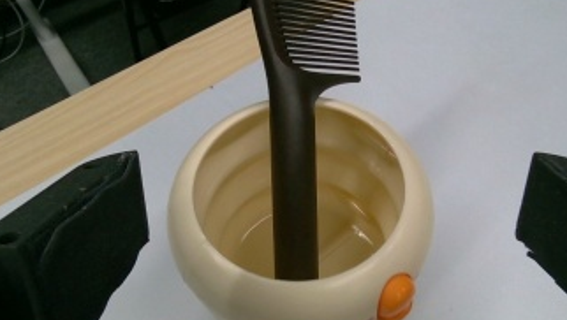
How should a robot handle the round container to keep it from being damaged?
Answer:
Grip it gently and avoid knocking it.
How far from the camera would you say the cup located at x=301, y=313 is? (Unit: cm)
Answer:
12.0
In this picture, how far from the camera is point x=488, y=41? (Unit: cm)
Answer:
33.3
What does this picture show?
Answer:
A dark comb stands handle-down at a round cream container with an orange bump, on a pale surface between two black gripper fingers.
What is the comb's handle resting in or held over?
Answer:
a cream-coloured round pot
